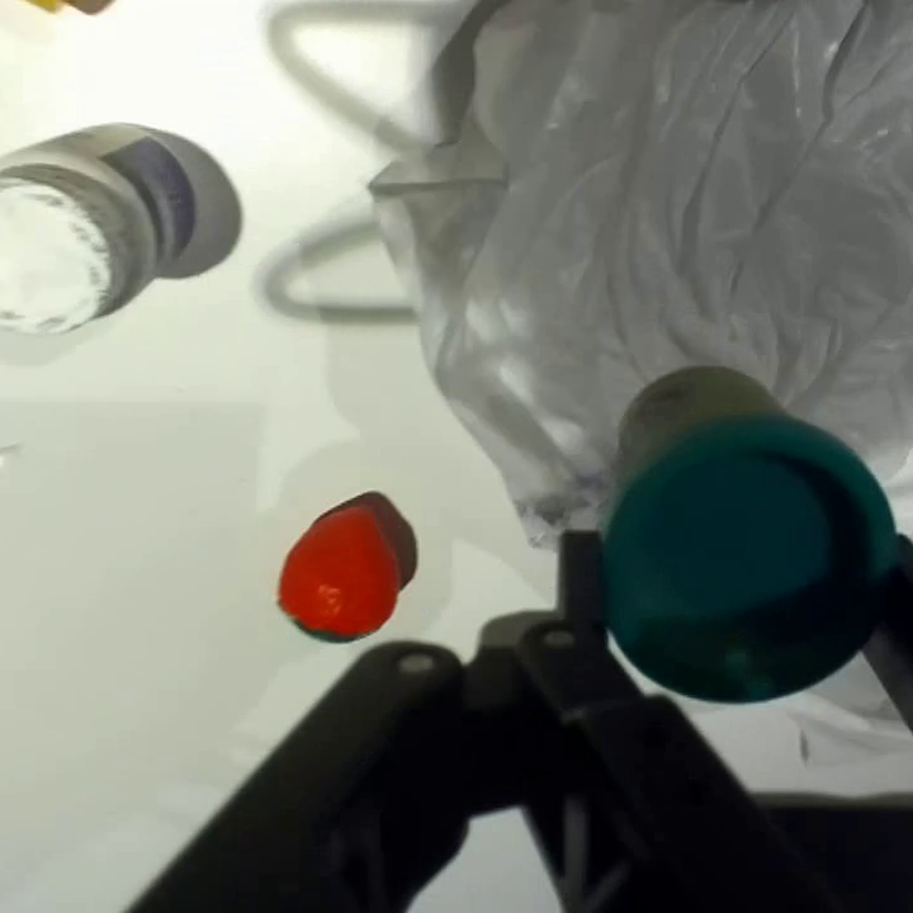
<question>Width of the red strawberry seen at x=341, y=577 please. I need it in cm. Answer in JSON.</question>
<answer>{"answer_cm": 5.8}</answer>
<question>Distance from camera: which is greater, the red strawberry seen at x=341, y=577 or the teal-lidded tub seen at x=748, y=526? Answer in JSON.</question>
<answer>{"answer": "red strawberry"}</answer>
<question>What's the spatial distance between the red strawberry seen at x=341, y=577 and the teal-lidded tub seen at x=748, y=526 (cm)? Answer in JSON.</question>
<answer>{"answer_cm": 20.6}</answer>
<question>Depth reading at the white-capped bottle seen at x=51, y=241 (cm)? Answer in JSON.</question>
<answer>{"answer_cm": 22.6}</answer>
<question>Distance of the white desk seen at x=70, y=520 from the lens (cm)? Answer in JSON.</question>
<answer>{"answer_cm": 35.1}</answer>
